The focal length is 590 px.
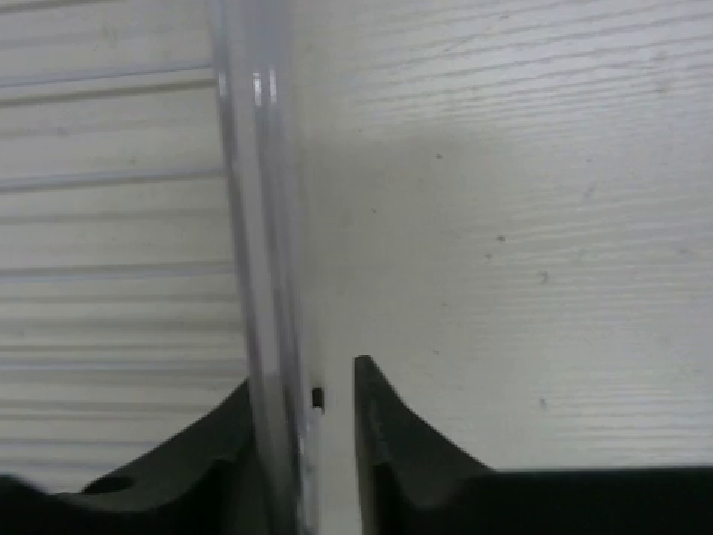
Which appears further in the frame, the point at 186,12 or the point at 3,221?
the point at 3,221

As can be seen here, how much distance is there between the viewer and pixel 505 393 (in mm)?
202

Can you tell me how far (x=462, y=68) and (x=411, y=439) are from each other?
0.423ft

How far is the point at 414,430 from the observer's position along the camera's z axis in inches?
3.70

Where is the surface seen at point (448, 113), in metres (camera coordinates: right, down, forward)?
(0.028, -0.047, 0.186)

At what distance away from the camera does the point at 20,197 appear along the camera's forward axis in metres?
0.21

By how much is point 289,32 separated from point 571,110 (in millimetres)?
89

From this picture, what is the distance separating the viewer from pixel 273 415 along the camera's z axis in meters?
0.11

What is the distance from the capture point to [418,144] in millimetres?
189

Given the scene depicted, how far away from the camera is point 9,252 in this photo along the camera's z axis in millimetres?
215

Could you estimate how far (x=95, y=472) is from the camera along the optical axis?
23.0cm

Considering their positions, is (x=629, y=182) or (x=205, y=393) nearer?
(x=629, y=182)

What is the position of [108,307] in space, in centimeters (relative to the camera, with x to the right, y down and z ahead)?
(-9.1, 1.5, 21.4)

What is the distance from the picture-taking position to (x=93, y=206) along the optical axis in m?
0.21

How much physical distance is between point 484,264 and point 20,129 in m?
0.17

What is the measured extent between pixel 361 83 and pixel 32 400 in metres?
0.17

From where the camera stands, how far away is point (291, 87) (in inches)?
7.51

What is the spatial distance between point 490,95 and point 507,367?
0.09 m

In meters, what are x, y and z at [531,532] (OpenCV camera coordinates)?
(0.009, 0.014, 0.031)

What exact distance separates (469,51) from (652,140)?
0.06 m
